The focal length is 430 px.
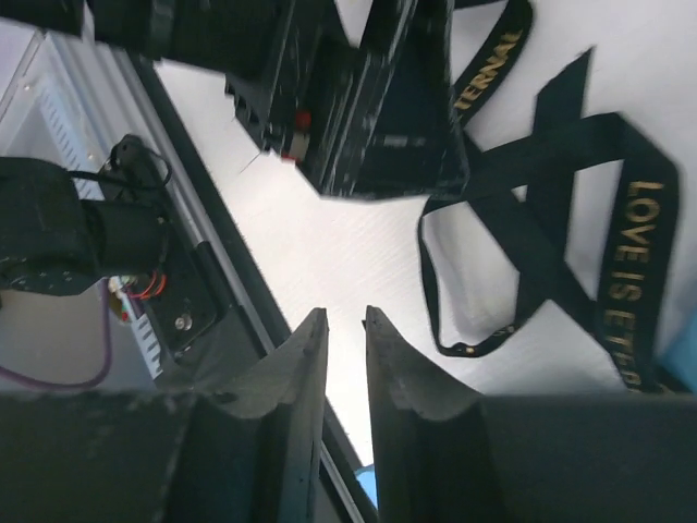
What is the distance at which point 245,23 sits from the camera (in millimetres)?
139

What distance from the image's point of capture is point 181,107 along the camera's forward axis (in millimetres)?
367

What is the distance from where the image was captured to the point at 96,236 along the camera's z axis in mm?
311

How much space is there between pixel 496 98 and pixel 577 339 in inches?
5.49

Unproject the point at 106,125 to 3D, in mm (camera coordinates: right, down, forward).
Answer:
(-241, -140, 416)

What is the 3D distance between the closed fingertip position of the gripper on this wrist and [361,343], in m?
0.14

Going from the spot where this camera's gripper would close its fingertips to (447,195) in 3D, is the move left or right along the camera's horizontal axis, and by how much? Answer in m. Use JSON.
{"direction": "right", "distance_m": 0.046}

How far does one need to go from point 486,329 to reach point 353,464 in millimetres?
135

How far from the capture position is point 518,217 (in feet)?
0.77

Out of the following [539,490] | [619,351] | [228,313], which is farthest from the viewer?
[228,313]

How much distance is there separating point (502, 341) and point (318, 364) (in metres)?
0.17

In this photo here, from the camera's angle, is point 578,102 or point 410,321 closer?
point 578,102

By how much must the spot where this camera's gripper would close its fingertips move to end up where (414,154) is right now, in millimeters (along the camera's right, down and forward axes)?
(27, -63, 22)

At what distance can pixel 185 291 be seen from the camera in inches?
13.98

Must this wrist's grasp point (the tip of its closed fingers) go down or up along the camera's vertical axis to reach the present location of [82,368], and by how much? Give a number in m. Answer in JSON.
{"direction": "down", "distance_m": 0.094}

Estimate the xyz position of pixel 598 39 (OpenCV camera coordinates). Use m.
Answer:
(0.126, -0.115, 0.213)

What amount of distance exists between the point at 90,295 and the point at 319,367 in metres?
0.44

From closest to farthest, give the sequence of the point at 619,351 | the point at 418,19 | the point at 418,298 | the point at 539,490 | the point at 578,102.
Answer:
the point at 539,490 → the point at 418,19 → the point at 619,351 → the point at 578,102 → the point at 418,298

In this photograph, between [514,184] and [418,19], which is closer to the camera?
[418,19]

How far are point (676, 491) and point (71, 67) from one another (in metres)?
0.57

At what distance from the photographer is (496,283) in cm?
24.2

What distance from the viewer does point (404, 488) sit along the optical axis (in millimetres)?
59

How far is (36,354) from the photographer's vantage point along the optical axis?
0.51 meters

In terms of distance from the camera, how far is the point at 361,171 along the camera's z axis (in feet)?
0.51

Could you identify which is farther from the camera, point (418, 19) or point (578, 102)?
point (578, 102)

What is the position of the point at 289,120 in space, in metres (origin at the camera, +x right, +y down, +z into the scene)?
(-0.021, -0.052, 0.150)

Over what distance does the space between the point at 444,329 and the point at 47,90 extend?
51.3 centimetres
